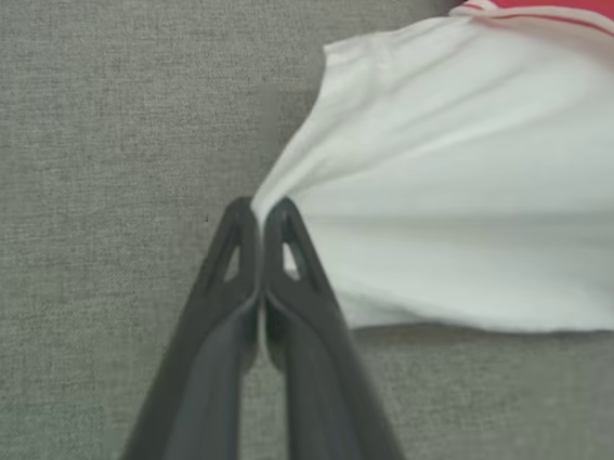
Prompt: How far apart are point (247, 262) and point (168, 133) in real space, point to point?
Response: 10.6 cm

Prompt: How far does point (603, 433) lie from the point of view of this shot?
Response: 18.6 cm

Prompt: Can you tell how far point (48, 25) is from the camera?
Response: 18.0 cm

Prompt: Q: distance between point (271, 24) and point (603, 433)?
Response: 18.2 cm

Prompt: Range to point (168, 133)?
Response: 17.7 cm

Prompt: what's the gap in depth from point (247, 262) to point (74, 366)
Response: 6.5 cm

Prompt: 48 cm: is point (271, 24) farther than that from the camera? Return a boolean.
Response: False

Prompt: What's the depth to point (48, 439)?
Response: 14.5 cm

